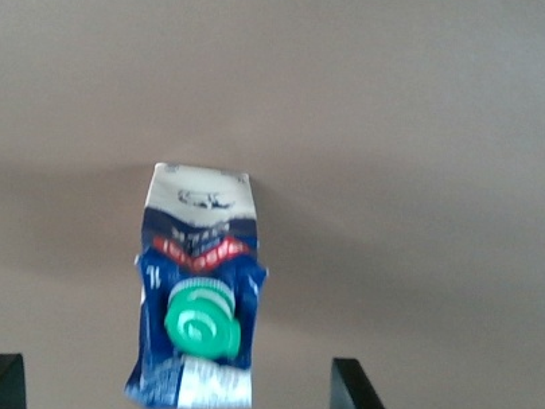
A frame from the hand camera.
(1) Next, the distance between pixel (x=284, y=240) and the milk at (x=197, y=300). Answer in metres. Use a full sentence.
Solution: Measured in 3D, the distance from pixel (x=284, y=240) to the milk at (x=197, y=300) is 0.210 meters.
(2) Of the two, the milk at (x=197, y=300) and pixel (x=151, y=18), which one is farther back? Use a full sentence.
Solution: Depth comparison of the milk at (x=197, y=300) and pixel (x=151, y=18): the farther is pixel (x=151, y=18).
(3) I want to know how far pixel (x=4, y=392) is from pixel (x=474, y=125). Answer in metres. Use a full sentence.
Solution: The 3D distance between pixel (x=4, y=392) and pixel (x=474, y=125) comes to 0.390 meters.
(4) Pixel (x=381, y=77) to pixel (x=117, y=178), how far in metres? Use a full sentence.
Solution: Measured in 3D, the distance from pixel (x=381, y=77) to pixel (x=117, y=178) is 0.221 meters.
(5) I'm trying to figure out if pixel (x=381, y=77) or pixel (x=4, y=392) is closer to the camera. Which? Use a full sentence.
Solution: For pixel (x=381, y=77) versus pixel (x=4, y=392), closer to the camera is pixel (x=4, y=392).
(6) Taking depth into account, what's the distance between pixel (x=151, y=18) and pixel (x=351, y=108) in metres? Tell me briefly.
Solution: Straight-line distance, pixel (x=151, y=18) to pixel (x=351, y=108): 0.168 meters.
